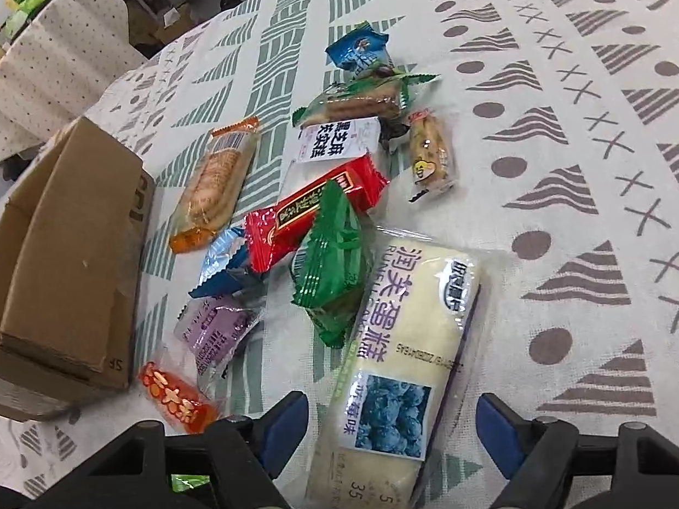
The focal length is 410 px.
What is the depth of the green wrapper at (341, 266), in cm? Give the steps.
Physical size ≈ 2.9 cm
Edges: (297, 252), (366, 275)
Size in pixels = √((366 − 297)² + (275 − 252)²) = 73 px
Distance from the camera = focal length × physical size ÷ size in pixels = 410 × 2.9 ÷ 73 = 16.3 cm
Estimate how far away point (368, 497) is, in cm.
12.5
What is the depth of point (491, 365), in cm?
15.5
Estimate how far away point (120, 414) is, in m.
0.220
